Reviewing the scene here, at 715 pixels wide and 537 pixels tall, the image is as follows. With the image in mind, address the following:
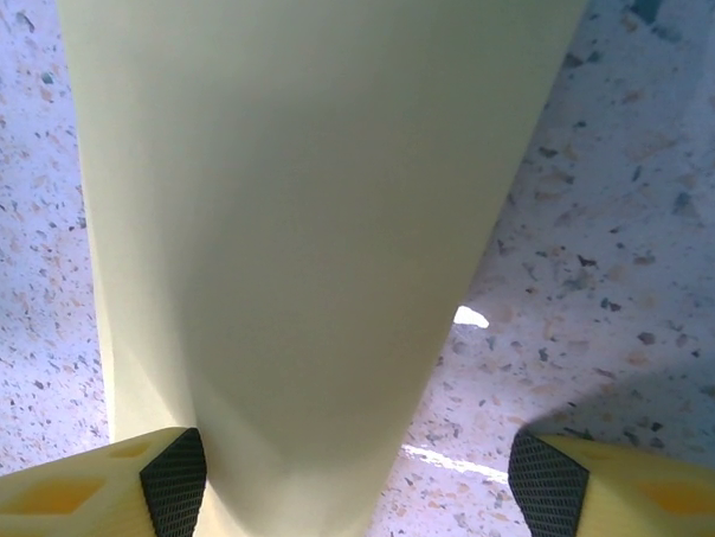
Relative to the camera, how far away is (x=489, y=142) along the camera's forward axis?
2.75 inches

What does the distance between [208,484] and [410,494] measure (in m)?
0.05

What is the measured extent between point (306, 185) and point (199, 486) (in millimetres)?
63

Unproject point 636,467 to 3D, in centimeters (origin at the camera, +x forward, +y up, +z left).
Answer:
(7.0, -3.1, -4.3)

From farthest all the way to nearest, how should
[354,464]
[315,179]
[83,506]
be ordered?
[354,464]
[315,179]
[83,506]

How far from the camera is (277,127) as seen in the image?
0.08m

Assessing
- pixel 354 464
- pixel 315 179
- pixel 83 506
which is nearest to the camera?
pixel 83 506

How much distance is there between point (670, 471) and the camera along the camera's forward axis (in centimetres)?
6.9

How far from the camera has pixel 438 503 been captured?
104 millimetres

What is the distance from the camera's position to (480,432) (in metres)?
0.09

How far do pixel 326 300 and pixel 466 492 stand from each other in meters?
0.05

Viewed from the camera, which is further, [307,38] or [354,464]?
[354,464]

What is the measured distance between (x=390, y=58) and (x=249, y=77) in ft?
0.08

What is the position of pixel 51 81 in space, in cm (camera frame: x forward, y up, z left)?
(9.7, 3.9, 6.5)

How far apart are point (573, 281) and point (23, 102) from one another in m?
0.12

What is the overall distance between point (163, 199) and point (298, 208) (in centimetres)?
3.1

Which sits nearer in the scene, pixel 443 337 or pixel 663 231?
pixel 663 231

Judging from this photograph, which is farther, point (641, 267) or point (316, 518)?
point (316, 518)

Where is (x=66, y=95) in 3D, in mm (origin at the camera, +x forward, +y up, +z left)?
(97, 36, 61)

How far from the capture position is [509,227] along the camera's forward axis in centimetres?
7.4

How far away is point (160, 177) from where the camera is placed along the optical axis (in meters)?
0.09

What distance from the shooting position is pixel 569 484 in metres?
0.07

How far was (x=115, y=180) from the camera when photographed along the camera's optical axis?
0.10 metres
